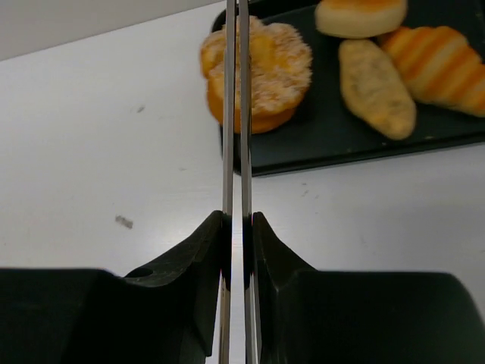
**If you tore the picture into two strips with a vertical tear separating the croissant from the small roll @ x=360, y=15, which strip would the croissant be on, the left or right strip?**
right

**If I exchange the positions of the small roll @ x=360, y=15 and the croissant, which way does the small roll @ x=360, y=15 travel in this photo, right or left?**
right

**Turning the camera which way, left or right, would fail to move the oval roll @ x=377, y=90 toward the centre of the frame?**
left

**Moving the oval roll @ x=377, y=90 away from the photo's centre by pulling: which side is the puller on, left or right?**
right

